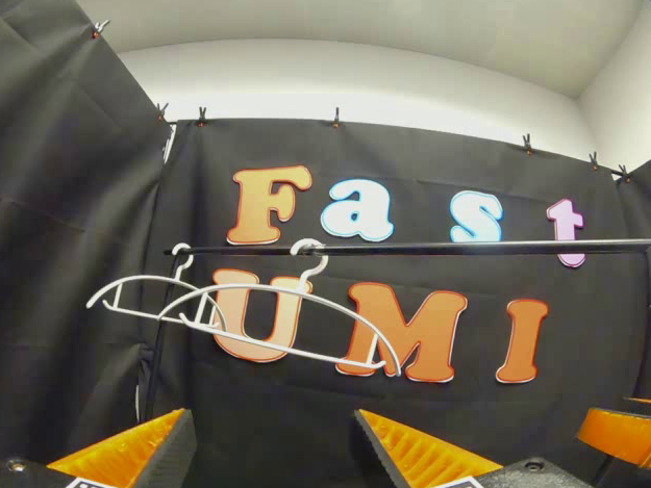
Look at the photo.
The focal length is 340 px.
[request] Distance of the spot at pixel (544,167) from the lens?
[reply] 101.7 cm.
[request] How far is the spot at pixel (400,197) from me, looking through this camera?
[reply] 105.2 cm.
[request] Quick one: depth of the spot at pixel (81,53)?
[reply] 62.4 cm.
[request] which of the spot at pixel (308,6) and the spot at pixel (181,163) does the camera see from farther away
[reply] The spot at pixel (308,6).
